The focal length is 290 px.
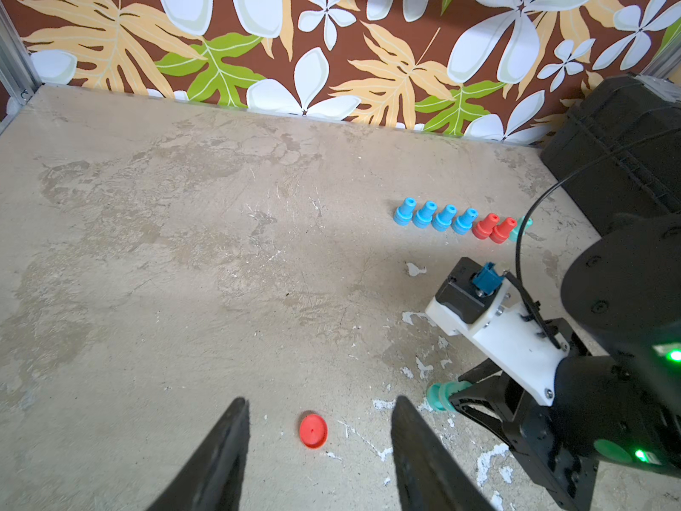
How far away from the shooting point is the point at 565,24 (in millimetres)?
550

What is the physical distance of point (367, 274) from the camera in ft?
1.27

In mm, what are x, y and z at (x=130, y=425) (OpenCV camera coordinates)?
(-181, 136, 237)

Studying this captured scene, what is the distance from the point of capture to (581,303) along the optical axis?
0.457 ft

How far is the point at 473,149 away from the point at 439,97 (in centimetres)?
12.8

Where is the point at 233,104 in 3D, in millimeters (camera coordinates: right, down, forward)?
(-212, -279, 548)

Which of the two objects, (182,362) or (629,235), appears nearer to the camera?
(629,235)

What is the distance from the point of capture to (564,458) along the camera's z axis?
0.19m

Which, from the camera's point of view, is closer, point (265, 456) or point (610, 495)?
point (265, 456)

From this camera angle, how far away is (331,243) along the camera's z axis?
1.310 ft

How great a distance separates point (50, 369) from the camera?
0.24 meters

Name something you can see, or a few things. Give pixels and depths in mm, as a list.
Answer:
- red cap (312,430): 271 mm

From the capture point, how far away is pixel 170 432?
0.24m

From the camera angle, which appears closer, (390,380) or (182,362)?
(182,362)

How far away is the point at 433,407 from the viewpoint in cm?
31.4

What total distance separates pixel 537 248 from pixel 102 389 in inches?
24.25

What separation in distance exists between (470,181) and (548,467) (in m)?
0.48

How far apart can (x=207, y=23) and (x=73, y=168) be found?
0.29 meters
